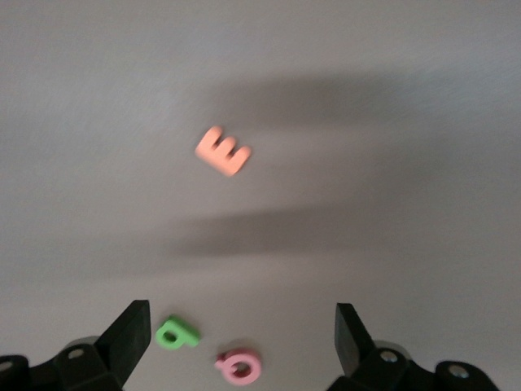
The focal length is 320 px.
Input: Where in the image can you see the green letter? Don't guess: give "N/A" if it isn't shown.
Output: (176, 334)
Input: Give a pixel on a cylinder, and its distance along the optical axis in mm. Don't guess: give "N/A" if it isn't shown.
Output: N/A
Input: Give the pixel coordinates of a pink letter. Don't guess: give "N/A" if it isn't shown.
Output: (238, 366)
